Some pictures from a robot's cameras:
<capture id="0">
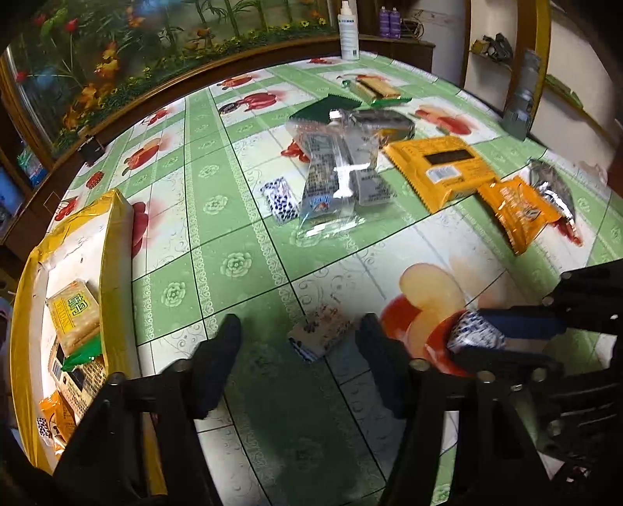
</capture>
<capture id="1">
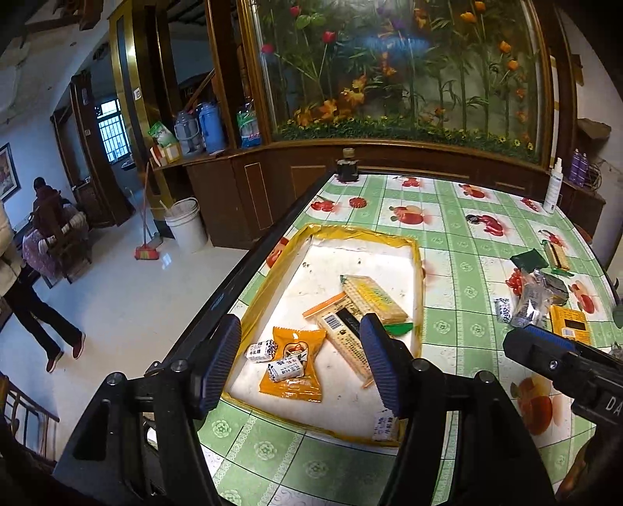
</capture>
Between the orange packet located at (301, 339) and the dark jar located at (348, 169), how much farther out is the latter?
Approx. 38.3 cm
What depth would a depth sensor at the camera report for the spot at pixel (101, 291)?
Approx. 163.5 cm
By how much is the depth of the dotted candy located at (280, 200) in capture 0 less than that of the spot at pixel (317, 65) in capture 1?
89.3 cm
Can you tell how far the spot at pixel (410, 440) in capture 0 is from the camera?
Approx. 4.3 cm
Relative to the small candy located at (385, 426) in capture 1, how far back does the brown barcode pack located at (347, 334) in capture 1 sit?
Approx. 8.9 cm
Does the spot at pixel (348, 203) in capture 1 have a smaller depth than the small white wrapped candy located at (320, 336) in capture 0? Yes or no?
No
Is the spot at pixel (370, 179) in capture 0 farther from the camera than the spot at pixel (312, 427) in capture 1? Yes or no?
No
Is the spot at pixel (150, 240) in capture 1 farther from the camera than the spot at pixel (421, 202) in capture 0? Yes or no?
Yes
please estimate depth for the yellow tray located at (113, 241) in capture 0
Approx. 15.2 cm
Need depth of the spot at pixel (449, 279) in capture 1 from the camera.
Approx. 31.4 cm
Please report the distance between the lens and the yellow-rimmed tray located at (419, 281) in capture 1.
Approx. 27.9 cm
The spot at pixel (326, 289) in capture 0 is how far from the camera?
Approx. 14.2 cm
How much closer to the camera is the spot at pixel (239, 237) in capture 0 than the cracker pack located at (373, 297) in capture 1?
9.6 cm
